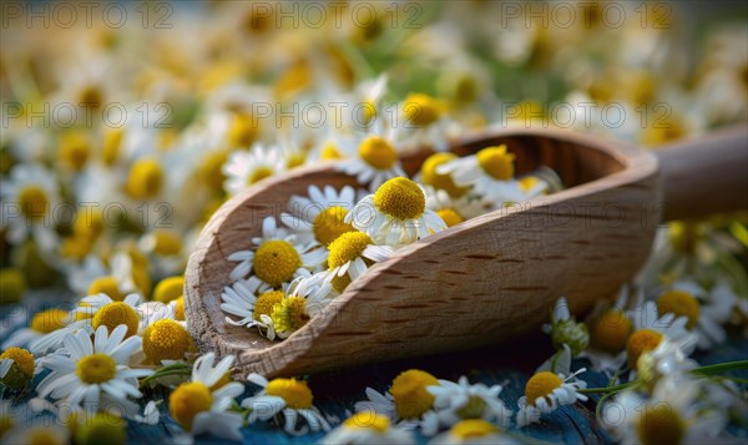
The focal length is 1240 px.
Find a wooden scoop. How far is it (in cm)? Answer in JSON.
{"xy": [474, 252], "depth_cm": 23.6}
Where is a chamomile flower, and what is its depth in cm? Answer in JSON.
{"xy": [92, 368], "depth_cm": 22.9}
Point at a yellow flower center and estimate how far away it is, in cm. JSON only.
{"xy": [400, 198], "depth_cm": 24.2}
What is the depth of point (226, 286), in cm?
24.4
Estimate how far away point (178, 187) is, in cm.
32.1
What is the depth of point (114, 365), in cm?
23.1
